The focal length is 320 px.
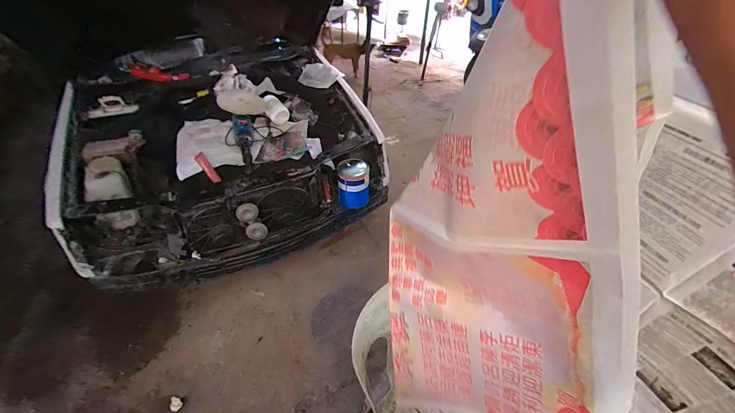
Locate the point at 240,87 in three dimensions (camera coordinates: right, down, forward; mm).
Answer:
(-716, -674, 1819)

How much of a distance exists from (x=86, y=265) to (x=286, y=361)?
0.955 metres

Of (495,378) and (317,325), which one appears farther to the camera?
(317,325)

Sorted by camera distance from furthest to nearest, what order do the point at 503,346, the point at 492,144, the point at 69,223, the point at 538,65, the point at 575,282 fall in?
the point at 69,223 > the point at 503,346 > the point at 575,282 > the point at 492,144 > the point at 538,65

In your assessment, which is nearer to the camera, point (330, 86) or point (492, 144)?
point (492, 144)

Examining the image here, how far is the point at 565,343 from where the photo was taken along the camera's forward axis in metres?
0.344

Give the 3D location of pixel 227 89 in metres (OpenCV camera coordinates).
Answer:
(-0.782, -0.654, 1.791)

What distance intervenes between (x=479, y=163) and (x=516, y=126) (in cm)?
5.0

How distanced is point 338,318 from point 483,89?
165.2 cm

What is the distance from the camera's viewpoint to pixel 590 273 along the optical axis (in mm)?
286

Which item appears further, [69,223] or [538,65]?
[69,223]

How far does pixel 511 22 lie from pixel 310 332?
1710 millimetres

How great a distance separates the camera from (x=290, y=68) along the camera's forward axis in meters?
2.338

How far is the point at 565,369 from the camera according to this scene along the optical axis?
1.201 feet

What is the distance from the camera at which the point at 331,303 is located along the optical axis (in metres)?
1.807

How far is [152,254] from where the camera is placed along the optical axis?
5.118ft

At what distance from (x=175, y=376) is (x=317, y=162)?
1221 mm

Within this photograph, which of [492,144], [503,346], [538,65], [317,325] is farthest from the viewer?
[317,325]

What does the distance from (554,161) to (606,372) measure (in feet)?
0.804

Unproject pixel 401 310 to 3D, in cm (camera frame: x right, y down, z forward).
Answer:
(5.2, 15.6, 48.5)

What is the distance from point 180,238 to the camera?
1487 mm

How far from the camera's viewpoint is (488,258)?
0.346 metres

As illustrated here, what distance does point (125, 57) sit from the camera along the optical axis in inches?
74.17
